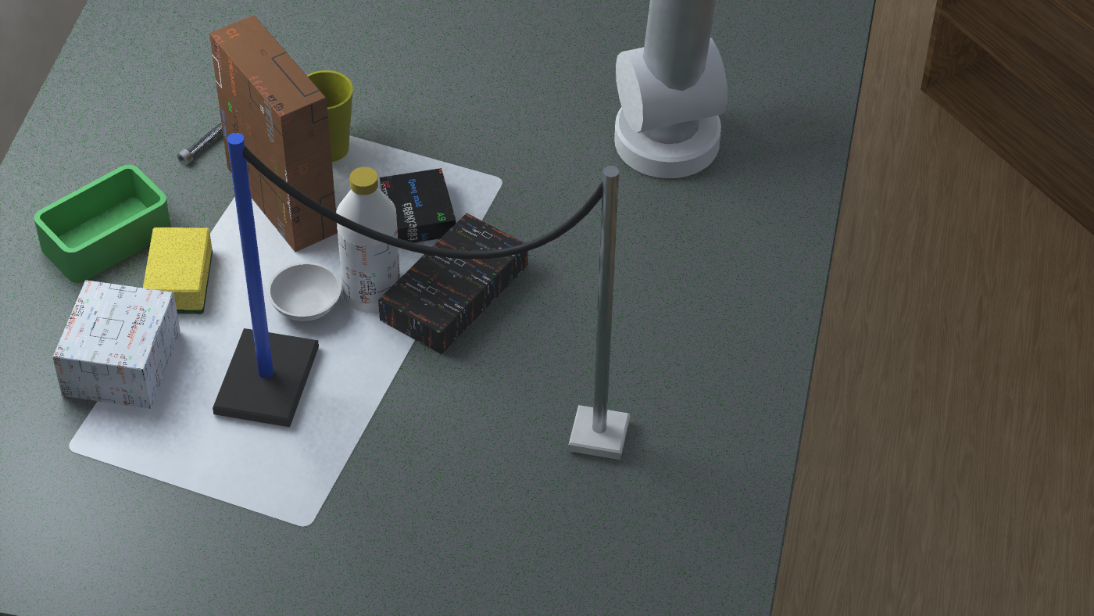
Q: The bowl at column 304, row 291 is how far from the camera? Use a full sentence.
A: From the lens, the bowl at column 304, row 291 is about 2.5 m away.
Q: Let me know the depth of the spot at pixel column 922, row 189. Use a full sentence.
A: In camera coordinates, the spot at pixel column 922, row 189 has a depth of 3.8 m.
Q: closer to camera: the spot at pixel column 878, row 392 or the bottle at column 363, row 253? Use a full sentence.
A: Between the spot at pixel column 878, row 392 and the bottle at column 363, row 253, the lens is nearest to the bottle at column 363, row 253.
